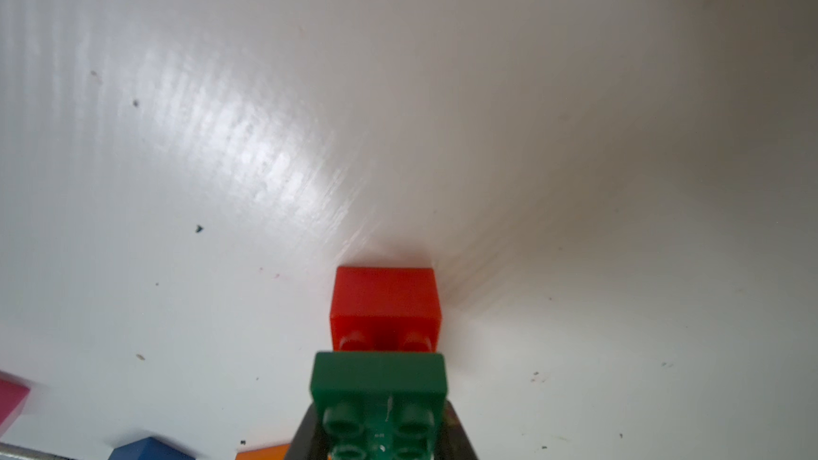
(1) How far away from the viewer does the long dark green lego brick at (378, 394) sit (centimeters)? Roughly is fine.
Solution: The depth is 7 centimeters.
